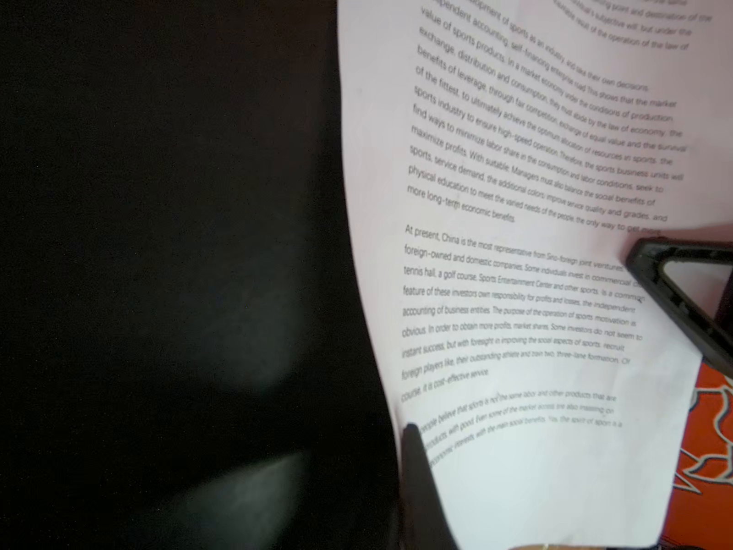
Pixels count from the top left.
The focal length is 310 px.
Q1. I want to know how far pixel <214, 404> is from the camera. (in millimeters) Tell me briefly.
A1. The distance from the camera to pixel <214, 404> is 69 mm.

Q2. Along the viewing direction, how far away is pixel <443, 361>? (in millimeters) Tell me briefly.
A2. Measured from the camera, pixel <443, 361> is 114 mm away.

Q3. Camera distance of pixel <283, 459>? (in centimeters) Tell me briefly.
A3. From where the picture was taken, pixel <283, 459> is about 8.0 cm away.

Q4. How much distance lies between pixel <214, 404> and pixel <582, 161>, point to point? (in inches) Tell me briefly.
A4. The segment joining pixel <214, 404> and pixel <582, 161> has a length of 6.6 in.

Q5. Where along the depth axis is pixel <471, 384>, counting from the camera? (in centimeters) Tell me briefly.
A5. The distance from the camera to pixel <471, 384> is 12.4 cm.

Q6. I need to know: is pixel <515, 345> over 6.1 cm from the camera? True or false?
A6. true

